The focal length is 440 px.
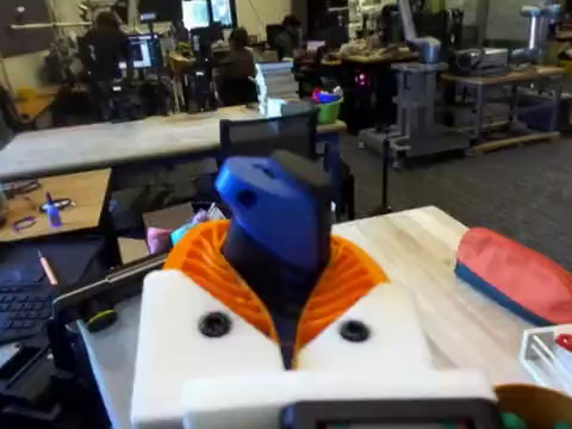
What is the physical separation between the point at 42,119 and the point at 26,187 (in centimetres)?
200.5

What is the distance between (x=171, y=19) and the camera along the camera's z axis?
435.6 centimetres

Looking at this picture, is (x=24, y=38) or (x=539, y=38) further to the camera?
(x=539, y=38)

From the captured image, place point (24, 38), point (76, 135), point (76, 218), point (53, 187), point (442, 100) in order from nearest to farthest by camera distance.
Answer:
point (76, 218) → point (53, 187) → point (76, 135) → point (24, 38) → point (442, 100)

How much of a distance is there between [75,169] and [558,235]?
290.1cm

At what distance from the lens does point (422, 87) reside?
4116 mm

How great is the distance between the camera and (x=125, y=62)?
11.277 ft

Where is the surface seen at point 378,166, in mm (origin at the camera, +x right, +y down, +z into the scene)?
(909, -477, 4295)

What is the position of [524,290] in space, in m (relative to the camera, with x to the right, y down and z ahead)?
(0.368, 0.117, 0.677)

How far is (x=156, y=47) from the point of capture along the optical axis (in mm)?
3597

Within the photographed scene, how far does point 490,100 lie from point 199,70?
10.908 feet

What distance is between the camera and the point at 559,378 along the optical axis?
1.826 ft

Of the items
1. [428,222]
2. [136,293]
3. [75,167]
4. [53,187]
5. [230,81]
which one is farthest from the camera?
[230,81]

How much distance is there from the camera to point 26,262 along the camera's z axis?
906 mm

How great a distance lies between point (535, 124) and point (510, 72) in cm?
76.4

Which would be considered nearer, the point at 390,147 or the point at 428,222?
the point at 428,222

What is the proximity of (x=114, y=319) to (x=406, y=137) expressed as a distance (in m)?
4.271

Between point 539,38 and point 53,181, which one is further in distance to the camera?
point 539,38

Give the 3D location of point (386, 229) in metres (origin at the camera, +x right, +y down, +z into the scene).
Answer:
(0.230, 0.034, 0.999)

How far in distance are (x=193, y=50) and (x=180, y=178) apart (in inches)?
68.38

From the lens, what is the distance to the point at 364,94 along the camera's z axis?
481.0 centimetres

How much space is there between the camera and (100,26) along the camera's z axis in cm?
339.7

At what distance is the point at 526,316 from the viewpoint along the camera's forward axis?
0.678 metres
